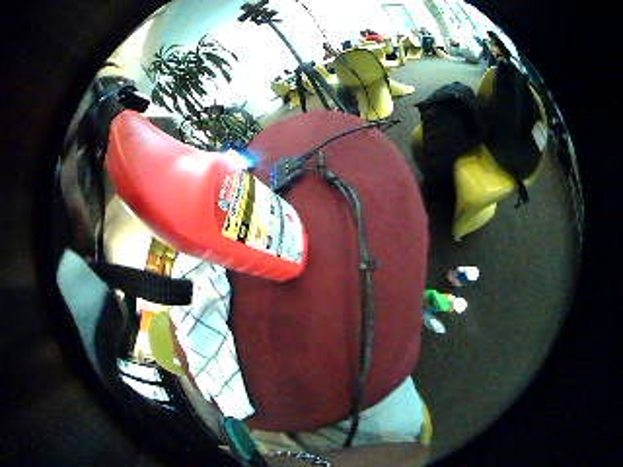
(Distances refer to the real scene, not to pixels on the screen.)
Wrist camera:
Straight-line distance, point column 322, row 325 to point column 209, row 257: 129 mm.
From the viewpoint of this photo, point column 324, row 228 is 184 mm away.
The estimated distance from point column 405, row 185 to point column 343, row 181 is 81 mm.
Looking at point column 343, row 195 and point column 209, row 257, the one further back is point column 343, row 195.
